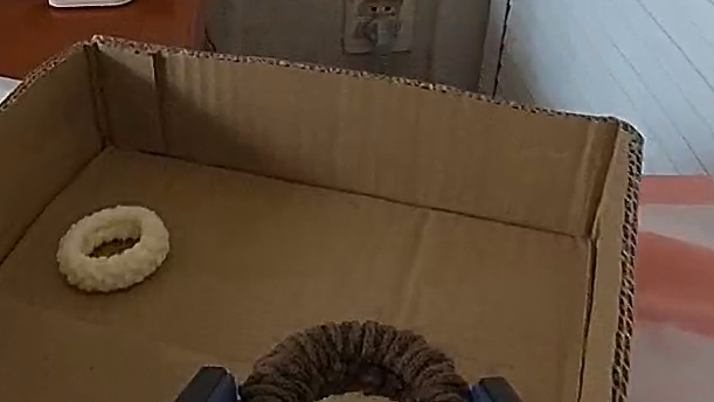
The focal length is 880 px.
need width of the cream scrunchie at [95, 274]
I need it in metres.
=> Just about 0.047 metres.
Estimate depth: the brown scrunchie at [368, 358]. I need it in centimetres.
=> 14.1 centimetres, roughly.
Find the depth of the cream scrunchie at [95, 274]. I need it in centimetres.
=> 34.0 centimetres.
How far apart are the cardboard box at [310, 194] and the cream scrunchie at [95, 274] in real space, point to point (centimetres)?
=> Estimated: 11.1 centimetres.
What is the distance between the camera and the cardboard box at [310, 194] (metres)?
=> 0.405 metres from the camera.
